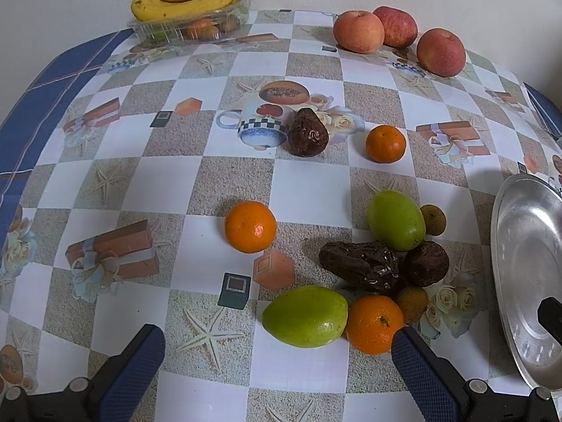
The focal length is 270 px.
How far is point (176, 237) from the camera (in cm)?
20.6
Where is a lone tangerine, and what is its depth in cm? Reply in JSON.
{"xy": [250, 227], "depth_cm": 17.8}
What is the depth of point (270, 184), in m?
0.222
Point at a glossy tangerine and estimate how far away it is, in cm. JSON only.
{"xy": [375, 324], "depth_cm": 15.2}
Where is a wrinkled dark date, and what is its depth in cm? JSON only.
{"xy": [360, 265], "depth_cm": 16.6}
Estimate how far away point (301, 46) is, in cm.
30.1
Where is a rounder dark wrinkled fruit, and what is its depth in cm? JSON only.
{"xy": [426, 264], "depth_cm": 16.1}
